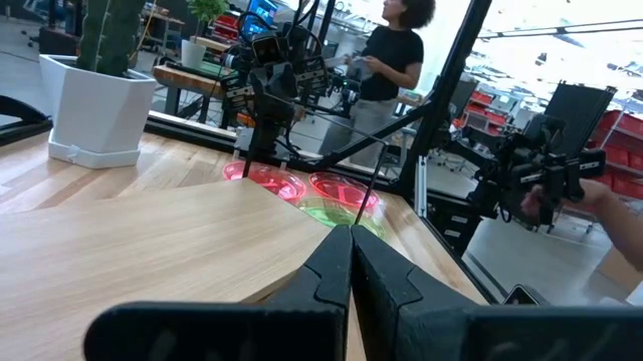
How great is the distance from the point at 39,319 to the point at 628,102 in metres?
5.392

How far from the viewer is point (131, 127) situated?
0.508 metres

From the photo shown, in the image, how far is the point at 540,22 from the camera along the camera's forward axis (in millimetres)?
4593

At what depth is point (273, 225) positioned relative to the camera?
41.4 centimetres

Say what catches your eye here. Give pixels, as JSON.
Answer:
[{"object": "person", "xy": [387, 50]}]

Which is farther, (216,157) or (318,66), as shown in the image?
(216,157)

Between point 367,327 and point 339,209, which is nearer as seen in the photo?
point 367,327

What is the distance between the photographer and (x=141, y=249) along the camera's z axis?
0.961 ft

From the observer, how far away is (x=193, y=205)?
39.6cm

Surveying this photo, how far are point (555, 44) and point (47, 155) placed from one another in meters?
5.845

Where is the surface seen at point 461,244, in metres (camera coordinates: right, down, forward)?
(0.374, 0.166, 0.880)

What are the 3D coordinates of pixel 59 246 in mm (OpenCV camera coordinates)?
(-216, 52, 263)

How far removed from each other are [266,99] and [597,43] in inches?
221.50

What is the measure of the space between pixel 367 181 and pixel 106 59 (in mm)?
577

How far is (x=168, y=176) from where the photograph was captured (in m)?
0.540

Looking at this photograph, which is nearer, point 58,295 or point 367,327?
point 367,327

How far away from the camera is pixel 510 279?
2.675m

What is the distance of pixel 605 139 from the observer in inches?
151.56
